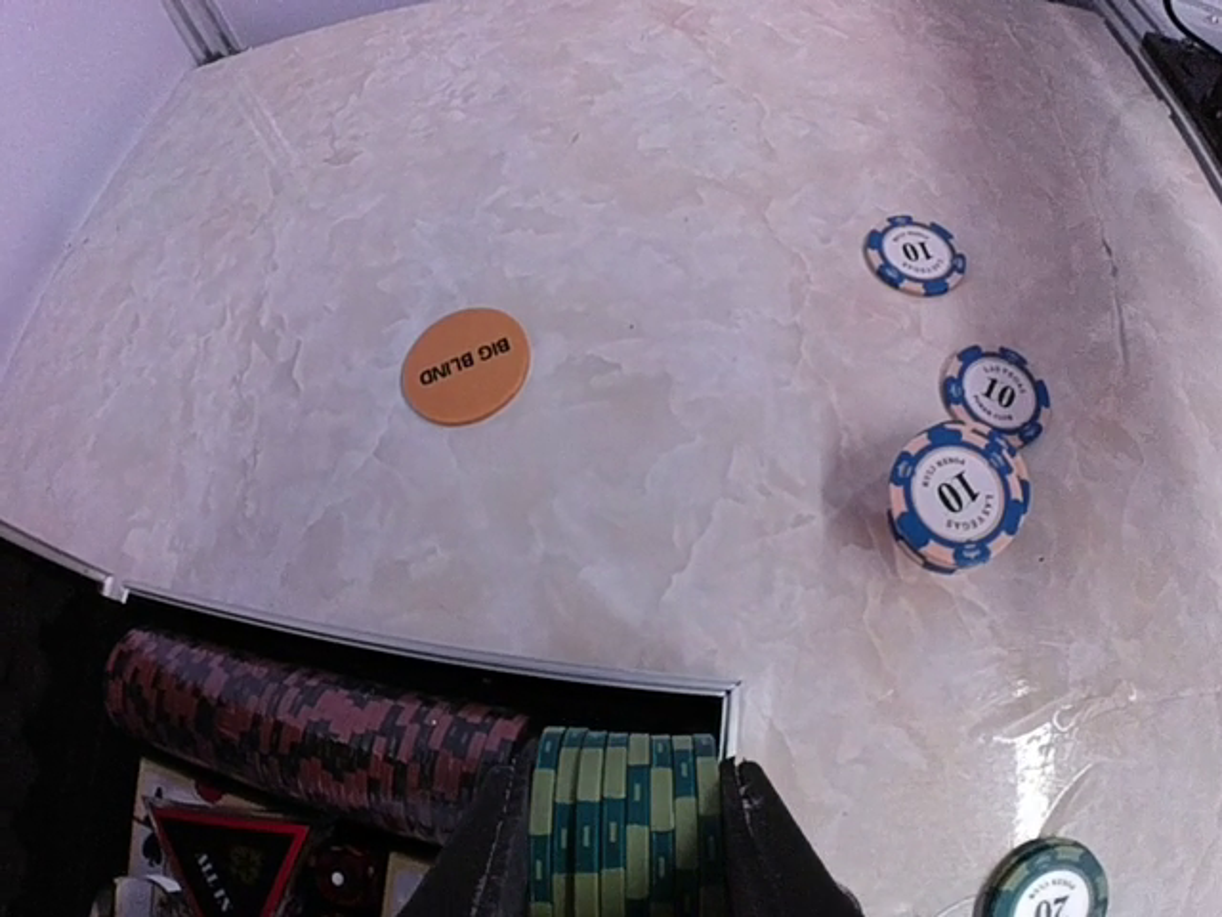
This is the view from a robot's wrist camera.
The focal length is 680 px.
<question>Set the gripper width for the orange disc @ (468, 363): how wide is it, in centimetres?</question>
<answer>5.0 cm</answer>
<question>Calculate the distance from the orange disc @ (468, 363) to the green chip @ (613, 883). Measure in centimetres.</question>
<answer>19.8 cm</answer>
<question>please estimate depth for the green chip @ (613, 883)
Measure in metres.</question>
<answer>0.068 m</answer>
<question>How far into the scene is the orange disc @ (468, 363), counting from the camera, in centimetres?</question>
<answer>23.9 cm</answer>
